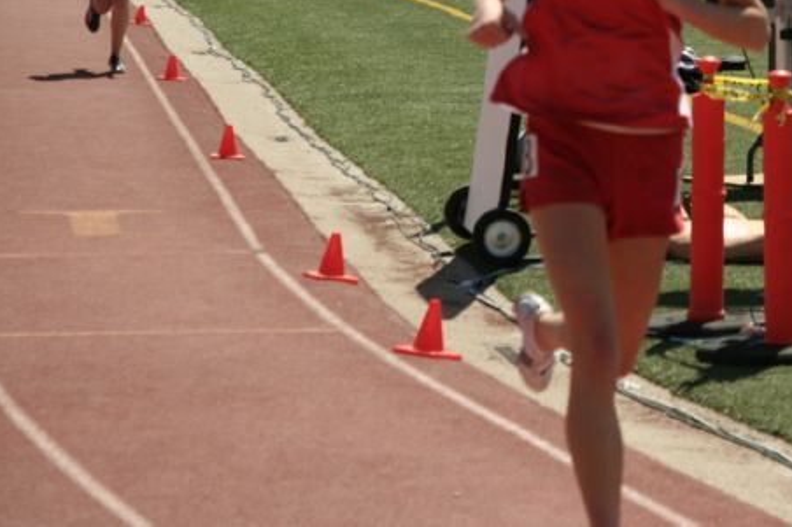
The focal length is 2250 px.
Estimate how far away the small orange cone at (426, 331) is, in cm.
874.2
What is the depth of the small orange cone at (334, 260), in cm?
1026.6
